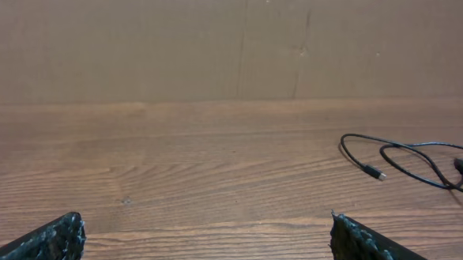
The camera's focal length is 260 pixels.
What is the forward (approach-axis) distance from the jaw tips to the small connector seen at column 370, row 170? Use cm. 26.0 centimetres along the approach axis.
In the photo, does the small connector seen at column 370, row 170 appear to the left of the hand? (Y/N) N
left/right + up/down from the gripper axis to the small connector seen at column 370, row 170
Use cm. Move the gripper 24.7 centimetres right and 14.8 centimetres down.
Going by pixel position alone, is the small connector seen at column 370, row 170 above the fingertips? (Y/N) Y.
